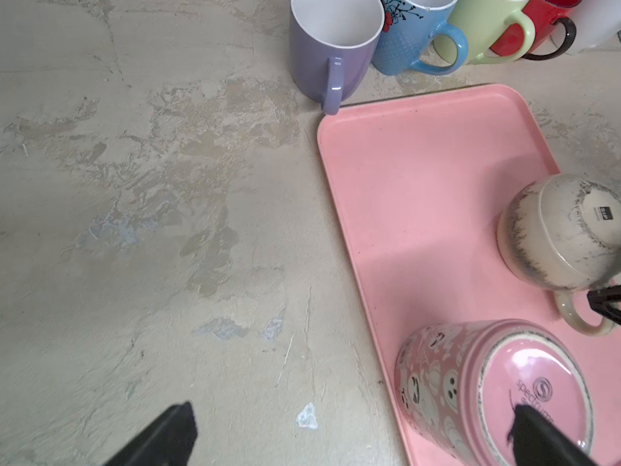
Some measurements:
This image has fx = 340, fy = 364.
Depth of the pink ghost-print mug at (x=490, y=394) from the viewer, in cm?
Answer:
18.5 centimetres.
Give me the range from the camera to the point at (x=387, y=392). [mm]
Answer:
294 millimetres.
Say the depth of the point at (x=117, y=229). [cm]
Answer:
31.0 centimetres.
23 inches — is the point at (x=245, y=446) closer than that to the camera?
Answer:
Yes.
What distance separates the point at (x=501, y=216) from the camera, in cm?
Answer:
32.6 centimetres.
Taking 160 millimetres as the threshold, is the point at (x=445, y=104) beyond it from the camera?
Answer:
Yes.
